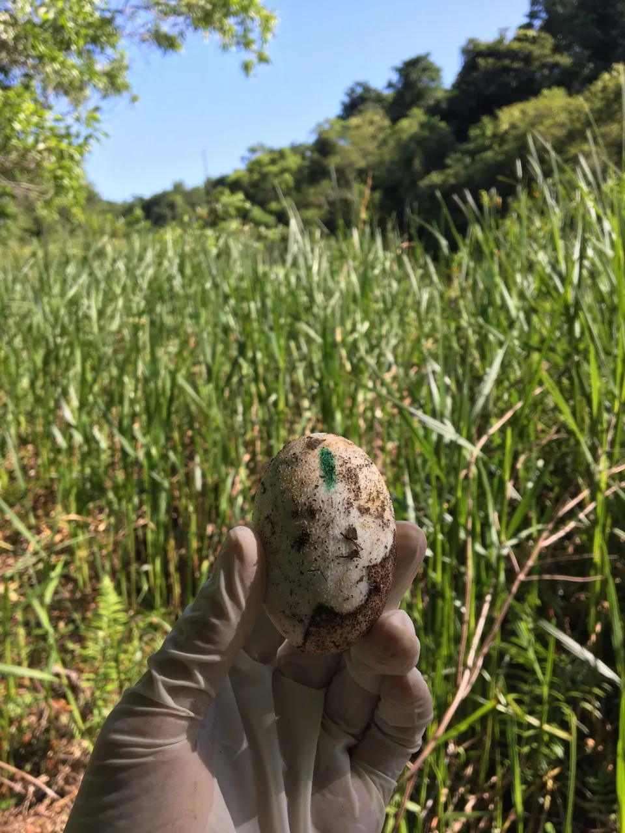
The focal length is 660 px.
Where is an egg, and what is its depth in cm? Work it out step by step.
Location: (324, 541)
Edge pixels: (321, 433), (329, 651)
Size in pixels = √((329 - 321)² + (651 - 433)²) = 218 px
True size ≈ 6.7 cm
Depth = focal length × true size / size in pixels = 660 × 6.7 / 218 = 20.3 cm
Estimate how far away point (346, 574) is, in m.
0.202
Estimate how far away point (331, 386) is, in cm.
25.2
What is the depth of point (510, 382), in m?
0.245
